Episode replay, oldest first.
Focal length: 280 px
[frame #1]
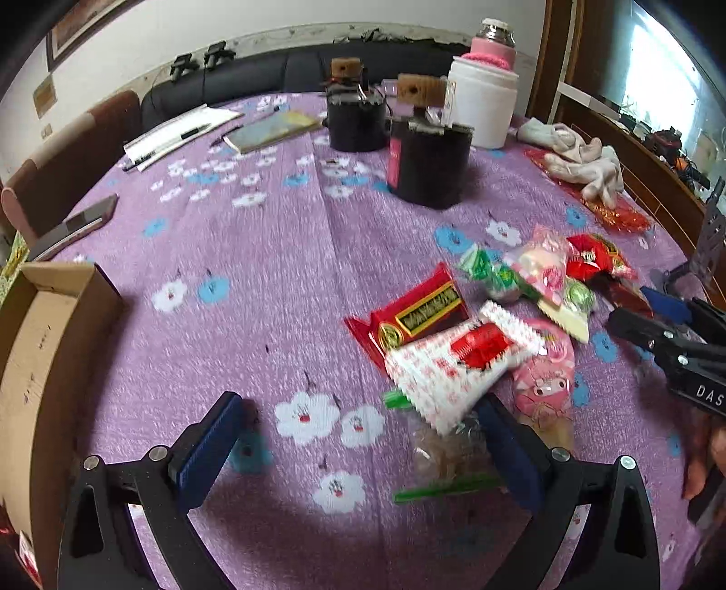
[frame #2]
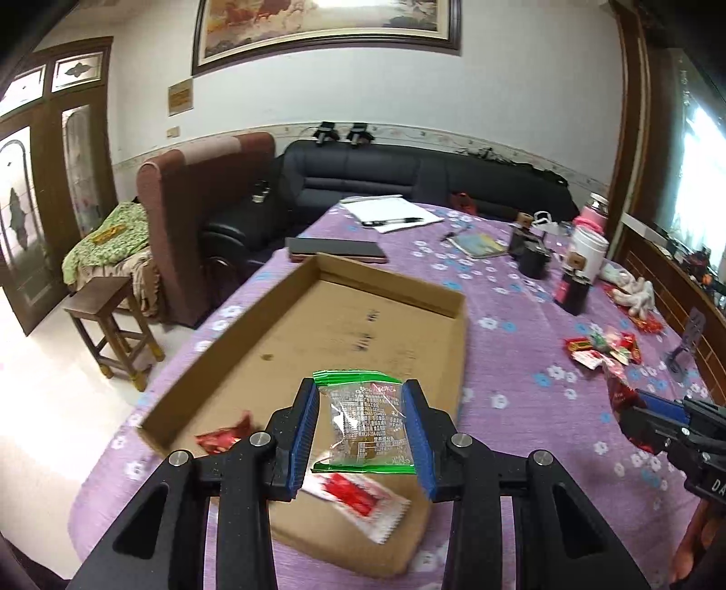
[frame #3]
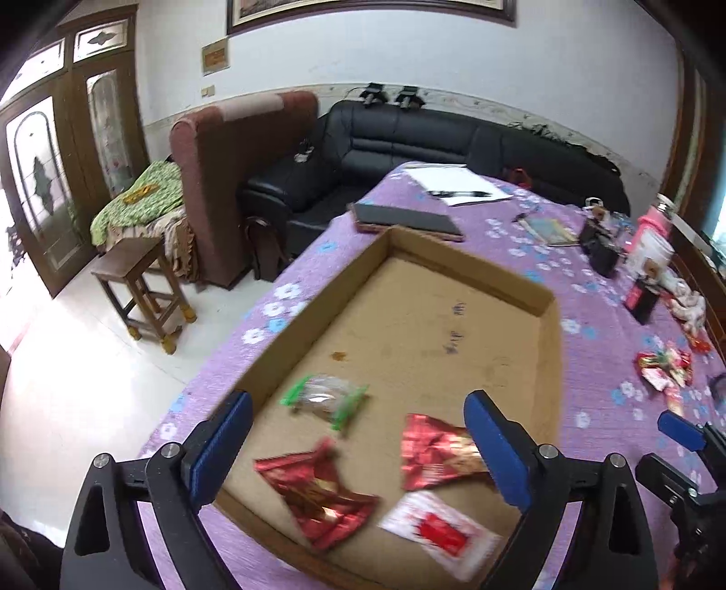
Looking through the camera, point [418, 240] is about 0.296 m away.
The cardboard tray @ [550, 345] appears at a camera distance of 0.215 m.
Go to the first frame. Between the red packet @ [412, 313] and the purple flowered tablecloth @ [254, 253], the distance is 0.102 m.
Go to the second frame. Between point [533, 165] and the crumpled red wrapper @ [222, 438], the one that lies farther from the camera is point [533, 165].
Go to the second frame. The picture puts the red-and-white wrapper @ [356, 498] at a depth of 0.157 m.
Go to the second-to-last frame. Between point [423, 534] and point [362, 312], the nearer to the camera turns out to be point [423, 534].
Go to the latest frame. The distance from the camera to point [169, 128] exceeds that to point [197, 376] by 1.577 m.
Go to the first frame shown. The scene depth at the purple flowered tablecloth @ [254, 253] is 0.158 m.
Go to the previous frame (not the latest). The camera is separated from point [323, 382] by 0.124 m.
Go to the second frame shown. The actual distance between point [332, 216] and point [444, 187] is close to 0.998 m.
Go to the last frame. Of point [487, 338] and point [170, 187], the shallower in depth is point [487, 338].
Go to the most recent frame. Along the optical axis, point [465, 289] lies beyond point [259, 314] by 0.040 m.
